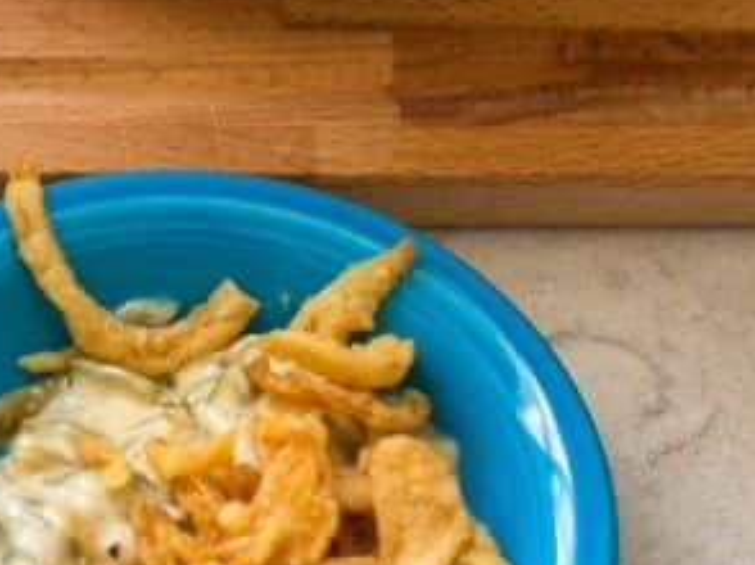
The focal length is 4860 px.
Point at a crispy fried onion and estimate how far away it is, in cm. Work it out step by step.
Pixel: (101, 319)
Edge pixels: (8, 224), (216, 355)
Apparent size = √((216 − 8)² + (355 − 224)²) = 246 px
True size ≈ 4.9 cm
Depth = focal length × true size ÷ apparent size = 4860 × 4.9 ÷ 246 = 96.8 cm
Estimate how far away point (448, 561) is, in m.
0.92
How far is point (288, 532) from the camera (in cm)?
91.7
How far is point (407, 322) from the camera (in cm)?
96.6
